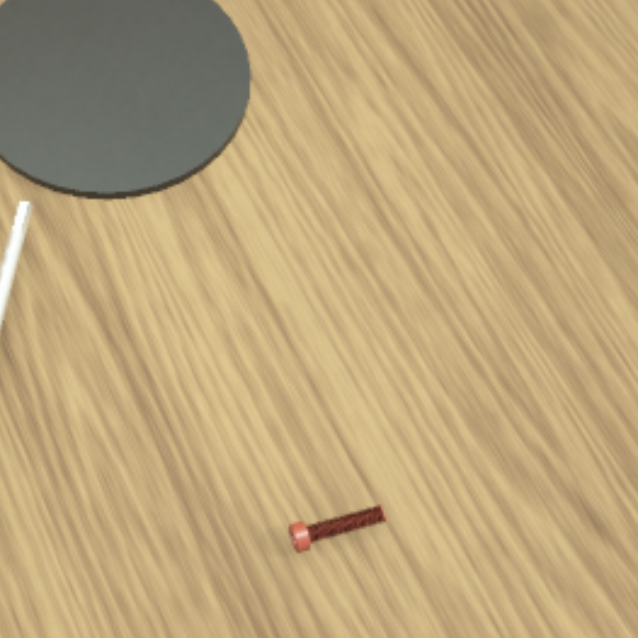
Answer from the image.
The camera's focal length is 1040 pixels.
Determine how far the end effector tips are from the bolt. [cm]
12.9 cm.
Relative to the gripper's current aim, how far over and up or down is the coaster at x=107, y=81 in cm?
6.2 cm left; 3.8 cm up.
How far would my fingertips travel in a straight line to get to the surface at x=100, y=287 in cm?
17.7 cm.
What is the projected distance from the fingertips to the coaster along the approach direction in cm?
21.6 cm.
